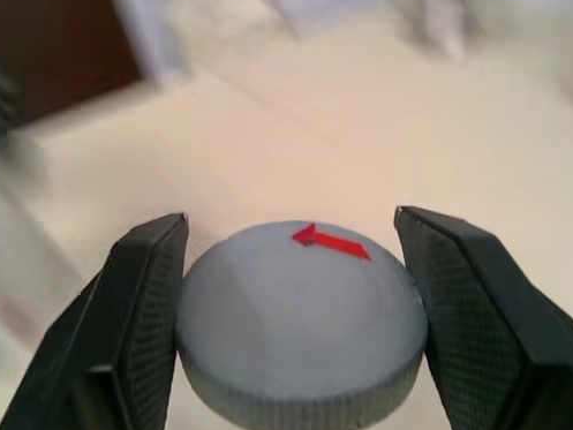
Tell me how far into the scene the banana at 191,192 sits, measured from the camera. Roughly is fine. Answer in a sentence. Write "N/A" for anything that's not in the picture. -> N/A
